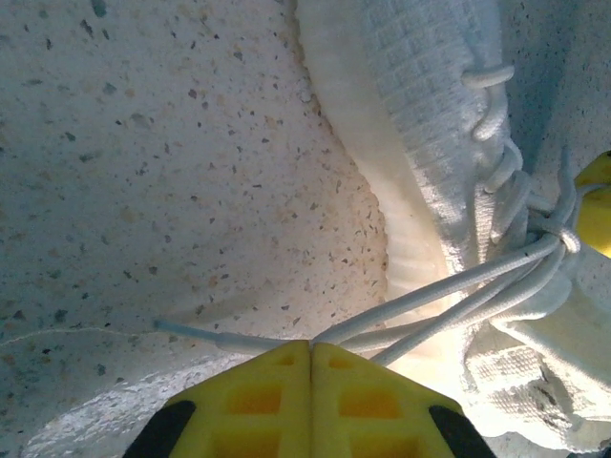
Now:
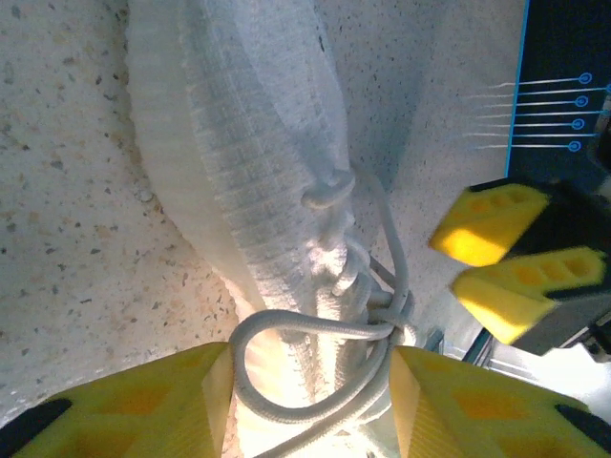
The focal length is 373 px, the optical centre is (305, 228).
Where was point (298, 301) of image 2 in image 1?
[461, 190]
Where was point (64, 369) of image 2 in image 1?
[239, 246]
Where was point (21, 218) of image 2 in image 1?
[212, 98]
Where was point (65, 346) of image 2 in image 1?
[240, 225]
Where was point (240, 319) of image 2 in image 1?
[389, 237]
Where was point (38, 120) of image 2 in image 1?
[226, 14]
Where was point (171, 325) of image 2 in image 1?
[326, 230]
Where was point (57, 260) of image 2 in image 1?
[237, 142]
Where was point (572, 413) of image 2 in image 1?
on the gripper
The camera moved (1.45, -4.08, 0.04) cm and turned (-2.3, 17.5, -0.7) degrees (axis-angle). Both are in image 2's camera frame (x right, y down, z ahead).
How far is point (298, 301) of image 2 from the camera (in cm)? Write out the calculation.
Same point in image 1: (461, 190)
Lens distortion: small
Corrected for the turn = (461, 190) rotated by (2.3, -17.5, 0.7) degrees = (340, 179)
Parallax in y = 179 - 301 = -122 px
Pixels from centre = 179 - 228 = -49 px
Depth = (focal length · move down - pixels from centre · move ahead) / parallax = (373 · (-4.08) - (-49) · 0.04) / (-122) = (-1521.84 - (-1.96)) / (-122) = -1519.88 / (-122) = 12.5 cm
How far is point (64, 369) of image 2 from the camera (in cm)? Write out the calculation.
Same point in image 1: (239, 246)
Lens distortion: small
Corrected for the turn = (239, 246) rotated by (2.3, -17.5, 0.7) degrees = (111, 230)
Parallax in y = 230 - 369 = -139 px
Pixels from centre = 230 - 228 = 2 px
Depth = (focal length · move down - pixels from centre · move ahead) / parallax = (373 · (-4.08) - 2 · 0.04) / (-139) = (-1521.84 - 0.08) / (-139) = -1521.92 / (-139) = 10.9 cm
